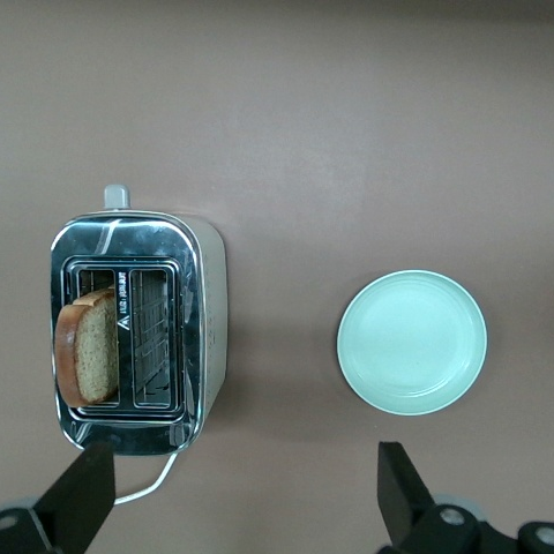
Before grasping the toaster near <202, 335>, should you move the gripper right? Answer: No
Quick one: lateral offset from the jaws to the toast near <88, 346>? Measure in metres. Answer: From here, 0.165 m left.
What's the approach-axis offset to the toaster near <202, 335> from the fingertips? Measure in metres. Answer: 0.277 m from the fingertips.
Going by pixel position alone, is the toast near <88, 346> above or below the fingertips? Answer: The toast near <88, 346> appears above the fingertips in the photo.
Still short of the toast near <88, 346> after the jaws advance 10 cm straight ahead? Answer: Yes
